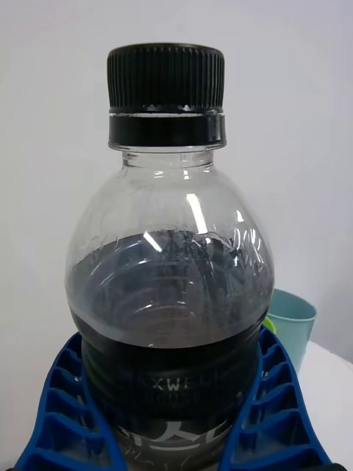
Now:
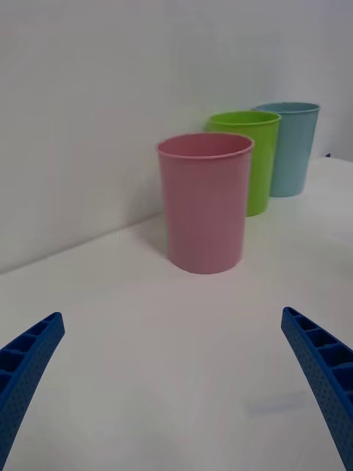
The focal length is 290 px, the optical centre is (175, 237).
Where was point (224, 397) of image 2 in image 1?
out of view
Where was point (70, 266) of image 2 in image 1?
out of view
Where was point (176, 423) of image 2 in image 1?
out of view
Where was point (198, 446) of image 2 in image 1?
out of view
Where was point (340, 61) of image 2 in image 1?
[324, 250]
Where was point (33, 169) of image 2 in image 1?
out of view
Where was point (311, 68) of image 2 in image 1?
[298, 255]
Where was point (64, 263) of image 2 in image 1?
out of view
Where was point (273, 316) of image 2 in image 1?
out of view
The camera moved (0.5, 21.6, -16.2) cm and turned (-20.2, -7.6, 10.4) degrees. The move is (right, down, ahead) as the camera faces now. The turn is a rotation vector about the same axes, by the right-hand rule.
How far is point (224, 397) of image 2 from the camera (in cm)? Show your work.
In image 1: out of view, so can't triangulate
Estimated depth ≈ 34.3 cm
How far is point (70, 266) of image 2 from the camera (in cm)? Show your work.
In image 1: out of view, so can't triangulate
Estimated depth ≈ 59.8 cm
